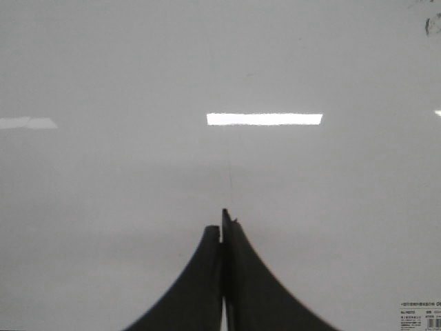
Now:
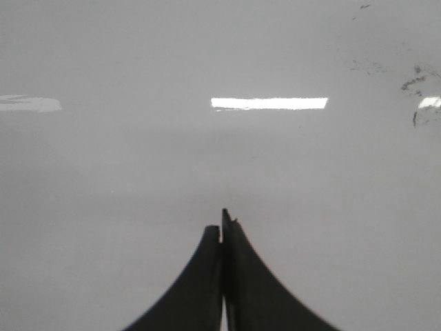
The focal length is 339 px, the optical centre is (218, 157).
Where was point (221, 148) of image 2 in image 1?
[212, 65]
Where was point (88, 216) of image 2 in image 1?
[60, 148]
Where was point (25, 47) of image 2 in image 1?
out of view
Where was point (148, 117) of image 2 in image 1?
[129, 31]
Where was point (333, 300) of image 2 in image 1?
[343, 241]
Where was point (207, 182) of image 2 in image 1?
[196, 105]
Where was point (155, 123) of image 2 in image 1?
[137, 38]
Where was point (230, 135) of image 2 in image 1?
[222, 49]
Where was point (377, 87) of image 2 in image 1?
out of view
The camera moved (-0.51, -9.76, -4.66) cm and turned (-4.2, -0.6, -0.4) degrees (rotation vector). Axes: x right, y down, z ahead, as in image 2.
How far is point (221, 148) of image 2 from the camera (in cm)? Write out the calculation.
Match in image 1: (212, 65)
Lens distortion: small
Without the rotation = (212, 65) rotated by (4.2, 0.6, 0.4) degrees = (216, 38)
Disparity in y = 38 - 148 = -110 px
Pixels from centre = 38 - 157 = -119 px
Depth = (focal length * move down - pixels from centre * move ahead) / disparity = (339 * (-9.76) - (-119) * (-4.66)) / (-110) = (-3308.64 - 554.54) / (-110) = -3863.18 / (-110) = 35.1 cm
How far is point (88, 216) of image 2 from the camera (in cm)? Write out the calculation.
Match in image 1: (60, 148)
Lens distortion: small
Without the rotation = (60, 148) rotated by (4.2, 0.6, 0.4) degrees = (64, 122)
Disparity in y = 122 - 216 = -94 px
Pixels from centre = 122 - 157 = -35 px
Depth = (focal length * move down - pixels from centre * move ahead) / disparity = (339 * (-9.76) - (-35) * (-4.66)) / (-94) = (-3308.64 - 163.1) / (-94) = -3471.74 / (-94) = 36.9 cm
